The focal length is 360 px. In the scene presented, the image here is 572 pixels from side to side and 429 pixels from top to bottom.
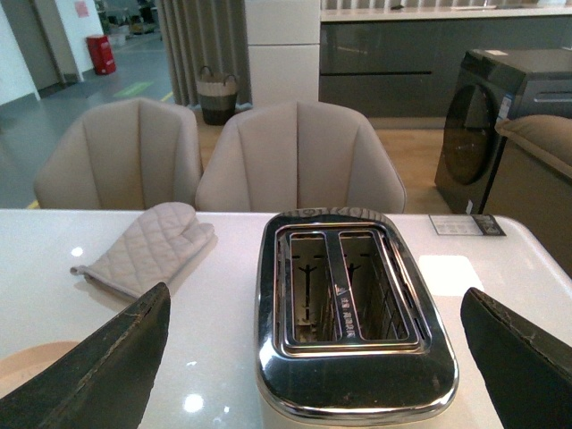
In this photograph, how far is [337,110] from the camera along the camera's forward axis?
0.912m

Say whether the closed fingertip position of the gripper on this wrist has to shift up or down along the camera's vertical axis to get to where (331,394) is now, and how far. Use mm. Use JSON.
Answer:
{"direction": "down", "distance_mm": 97}

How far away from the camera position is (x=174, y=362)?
0.484 m

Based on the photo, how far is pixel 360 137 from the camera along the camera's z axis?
0.891m

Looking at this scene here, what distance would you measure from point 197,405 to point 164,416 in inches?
1.51

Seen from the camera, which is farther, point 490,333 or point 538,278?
point 538,278

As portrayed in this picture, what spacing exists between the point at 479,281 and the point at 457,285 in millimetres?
44

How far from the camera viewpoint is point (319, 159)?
929mm

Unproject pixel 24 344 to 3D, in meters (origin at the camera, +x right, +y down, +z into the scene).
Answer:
(-0.378, 0.182, 0.509)

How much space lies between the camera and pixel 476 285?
1.970 feet

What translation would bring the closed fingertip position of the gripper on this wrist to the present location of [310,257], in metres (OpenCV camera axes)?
(0.020, 0.023, 0.308)

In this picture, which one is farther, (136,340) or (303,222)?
(303,222)

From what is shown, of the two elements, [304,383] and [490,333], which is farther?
[304,383]

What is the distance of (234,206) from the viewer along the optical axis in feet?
2.940

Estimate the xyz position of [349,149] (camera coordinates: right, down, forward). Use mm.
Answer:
(162, -175, 905)

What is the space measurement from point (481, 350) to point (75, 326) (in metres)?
0.594

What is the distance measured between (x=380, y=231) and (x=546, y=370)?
338 mm

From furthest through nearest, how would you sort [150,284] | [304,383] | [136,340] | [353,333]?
[150,284]
[353,333]
[304,383]
[136,340]

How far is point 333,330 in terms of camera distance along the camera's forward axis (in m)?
0.311

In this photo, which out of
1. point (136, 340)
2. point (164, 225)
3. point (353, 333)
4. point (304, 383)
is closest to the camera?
point (136, 340)

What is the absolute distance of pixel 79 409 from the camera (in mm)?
62

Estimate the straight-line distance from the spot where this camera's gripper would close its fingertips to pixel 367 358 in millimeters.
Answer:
189

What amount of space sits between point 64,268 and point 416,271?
61.3cm

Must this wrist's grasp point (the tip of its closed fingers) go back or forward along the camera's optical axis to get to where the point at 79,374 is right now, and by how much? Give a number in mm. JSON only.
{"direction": "back", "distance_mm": 35}

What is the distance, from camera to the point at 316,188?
95.1 centimetres

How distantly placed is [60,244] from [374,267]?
632 mm

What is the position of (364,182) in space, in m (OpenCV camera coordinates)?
(0.196, -0.090, 0.895)
